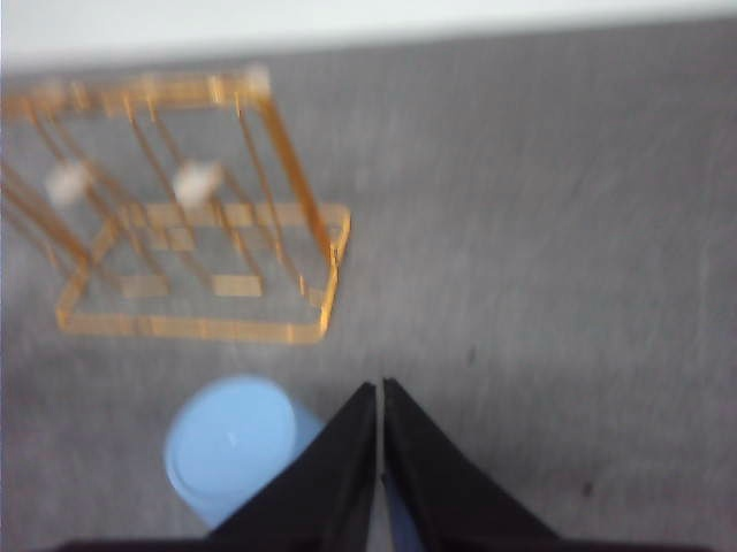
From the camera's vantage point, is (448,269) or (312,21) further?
(312,21)

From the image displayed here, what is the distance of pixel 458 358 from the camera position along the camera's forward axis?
0.35 metres

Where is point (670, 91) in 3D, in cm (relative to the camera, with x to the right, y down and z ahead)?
(27.2, -17.1, 48.7)

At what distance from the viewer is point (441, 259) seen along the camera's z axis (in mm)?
408

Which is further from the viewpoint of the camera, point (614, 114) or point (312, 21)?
point (312, 21)

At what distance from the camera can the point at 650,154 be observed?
1.443 feet

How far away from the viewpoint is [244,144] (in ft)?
1.81

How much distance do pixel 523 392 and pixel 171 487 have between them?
0.23 metres

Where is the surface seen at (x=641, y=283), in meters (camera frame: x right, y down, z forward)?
(0.183, 0.006, 0.364)

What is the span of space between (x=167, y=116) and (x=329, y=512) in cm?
63.6

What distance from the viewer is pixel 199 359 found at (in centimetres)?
38.6

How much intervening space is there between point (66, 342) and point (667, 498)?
1.417 ft

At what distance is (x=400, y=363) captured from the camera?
35.5 centimetres

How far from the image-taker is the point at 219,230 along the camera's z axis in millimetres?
473

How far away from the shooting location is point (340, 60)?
0.63 metres

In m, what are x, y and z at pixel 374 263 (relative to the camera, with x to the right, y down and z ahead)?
(-0.003, -0.009, 0.417)

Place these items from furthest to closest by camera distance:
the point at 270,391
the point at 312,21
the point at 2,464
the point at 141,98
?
the point at 312,21 > the point at 2,464 > the point at 141,98 > the point at 270,391

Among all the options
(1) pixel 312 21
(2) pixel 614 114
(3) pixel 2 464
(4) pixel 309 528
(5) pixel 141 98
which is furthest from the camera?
(1) pixel 312 21

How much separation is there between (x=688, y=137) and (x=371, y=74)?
33.1cm

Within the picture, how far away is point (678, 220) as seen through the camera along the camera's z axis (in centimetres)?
39.3

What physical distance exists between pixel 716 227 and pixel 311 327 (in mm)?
306

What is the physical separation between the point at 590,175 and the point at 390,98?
23.1cm

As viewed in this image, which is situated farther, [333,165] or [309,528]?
[333,165]
